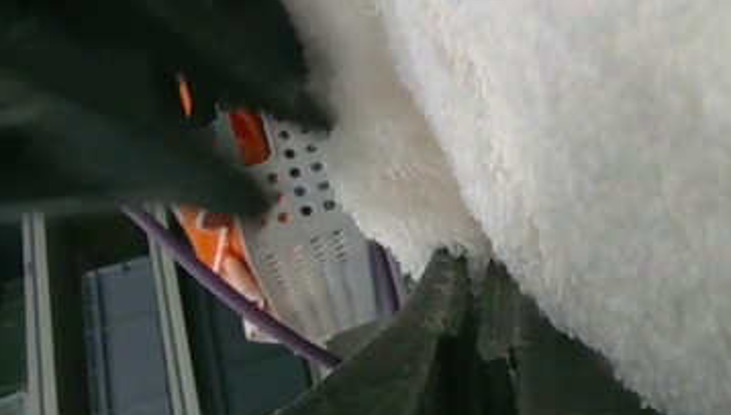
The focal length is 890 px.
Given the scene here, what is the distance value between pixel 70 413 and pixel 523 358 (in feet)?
7.713

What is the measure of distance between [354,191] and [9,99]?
55 mm

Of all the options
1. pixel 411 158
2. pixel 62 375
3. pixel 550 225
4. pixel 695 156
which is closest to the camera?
pixel 695 156

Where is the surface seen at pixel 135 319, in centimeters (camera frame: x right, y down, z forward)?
(-56.5, 27.9, 240.0)

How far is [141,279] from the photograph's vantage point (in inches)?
96.91

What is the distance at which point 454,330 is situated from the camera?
105 millimetres

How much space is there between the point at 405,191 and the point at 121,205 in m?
0.052

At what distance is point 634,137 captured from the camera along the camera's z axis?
0.084m

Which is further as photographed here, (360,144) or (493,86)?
(360,144)

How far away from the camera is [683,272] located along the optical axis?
0.270 ft

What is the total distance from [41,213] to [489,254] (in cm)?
9.1

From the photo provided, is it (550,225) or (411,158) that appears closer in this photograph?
(550,225)

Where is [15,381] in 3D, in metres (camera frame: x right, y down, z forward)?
(-0.823, 0.412, 2.336)

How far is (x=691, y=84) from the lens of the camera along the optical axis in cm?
7.3

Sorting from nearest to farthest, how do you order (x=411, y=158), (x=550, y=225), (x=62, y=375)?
(x=550, y=225), (x=411, y=158), (x=62, y=375)

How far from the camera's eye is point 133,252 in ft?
8.224

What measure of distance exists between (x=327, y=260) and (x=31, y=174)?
50.0cm

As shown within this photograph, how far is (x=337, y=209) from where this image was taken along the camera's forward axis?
0.630 m

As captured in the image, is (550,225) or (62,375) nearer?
(550,225)

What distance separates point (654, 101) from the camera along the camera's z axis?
0.079 metres

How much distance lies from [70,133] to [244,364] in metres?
2.237

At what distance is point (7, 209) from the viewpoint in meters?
0.184

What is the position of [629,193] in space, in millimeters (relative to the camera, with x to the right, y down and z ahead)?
(27, -1, 88)
